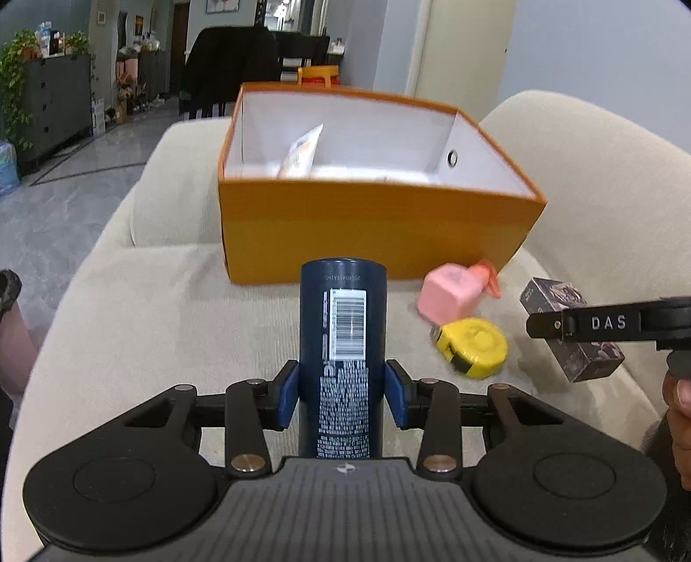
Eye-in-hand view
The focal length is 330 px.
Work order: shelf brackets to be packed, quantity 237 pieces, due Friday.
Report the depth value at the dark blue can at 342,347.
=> Close to 12.6 centimetres.
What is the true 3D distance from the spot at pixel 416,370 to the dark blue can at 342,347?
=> That's roughly 12.6 centimetres.
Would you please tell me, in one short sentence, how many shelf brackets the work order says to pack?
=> The work order says to pack 237 pieces.
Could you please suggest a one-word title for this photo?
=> Gripping
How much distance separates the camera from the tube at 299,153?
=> Looks like 34.4 centimetres.
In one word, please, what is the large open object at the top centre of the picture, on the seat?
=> Box
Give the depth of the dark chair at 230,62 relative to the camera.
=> It's 160.6 centimetres away.
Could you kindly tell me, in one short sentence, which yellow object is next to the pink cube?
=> The yellow tape measure is next to the pink cube.
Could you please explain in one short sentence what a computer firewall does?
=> A firewall filters network traffic to block unwanted connections.
